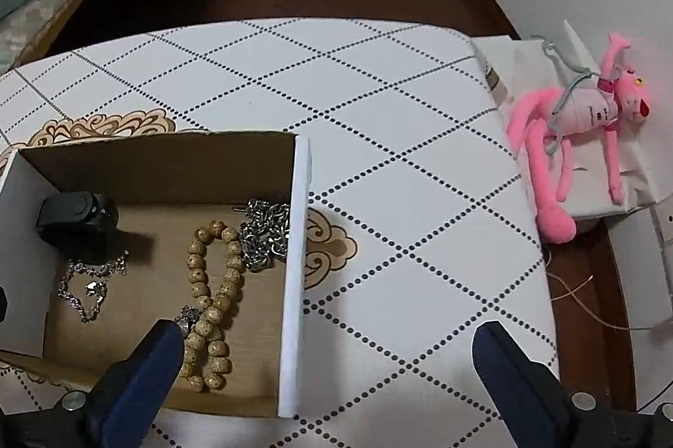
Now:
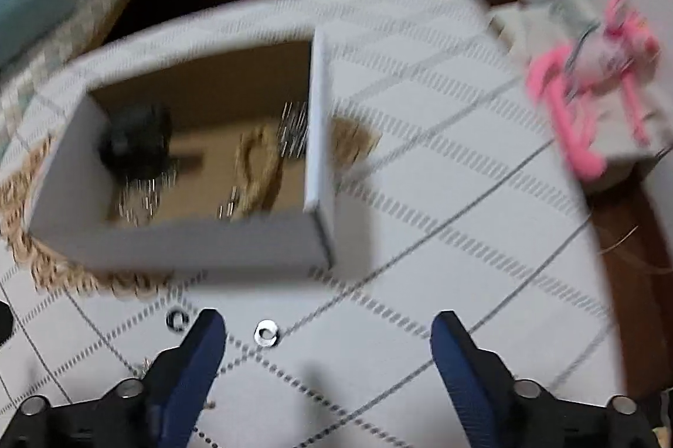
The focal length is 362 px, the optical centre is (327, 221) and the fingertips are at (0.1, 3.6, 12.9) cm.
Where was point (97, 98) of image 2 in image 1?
[33, 162]
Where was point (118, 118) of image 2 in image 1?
[57, 199]
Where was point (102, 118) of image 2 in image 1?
[41, 182]
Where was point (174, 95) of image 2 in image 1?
[124, 171]
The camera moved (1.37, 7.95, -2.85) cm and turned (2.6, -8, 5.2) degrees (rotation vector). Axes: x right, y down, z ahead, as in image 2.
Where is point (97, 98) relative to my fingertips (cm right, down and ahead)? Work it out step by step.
In image 1: (33, 162)
Lens distortion: too large to triangulate
Estimated depth ≈ 22.0 cm
Right of the camera ≈ -17.3 cm
Down from the camera ≈ -9.3 cm
From the fingertips = (right, down, depth) - fingertips = (-17.3, -9.3, 22.0) - (0.1, 3.6, 12.9) = (-17.4, -12.9, 9.1) cm
Between the fingers? no
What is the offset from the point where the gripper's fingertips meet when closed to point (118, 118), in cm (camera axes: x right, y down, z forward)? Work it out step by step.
In image 1: (57, 199)
Lens distortion: too large to triangulate
Estimated depth ≈ 21.2 cm
Right of the camera ≈ -14.4 cm
Down from the camera ≈ -7.1 cm
From the fingertips = (right, down, depth) - fingertips = (-14.4, -7.1, 21.2) - (0.1, 3.6, 12.9) = (-14.5, -10.7, 8.3) cm
Between the fingers? no
